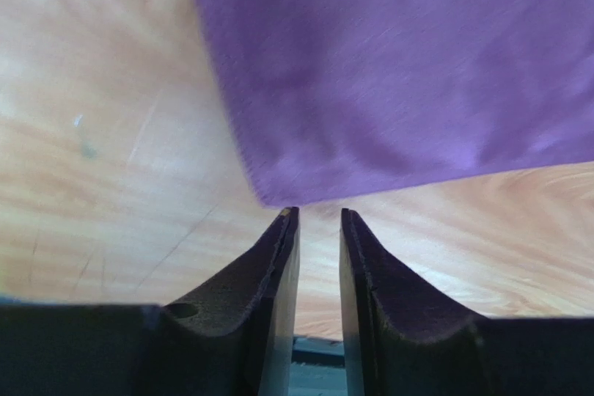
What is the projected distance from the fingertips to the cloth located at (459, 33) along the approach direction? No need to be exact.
~33 millimeters.
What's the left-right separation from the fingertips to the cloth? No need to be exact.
Right 40 millimeters.
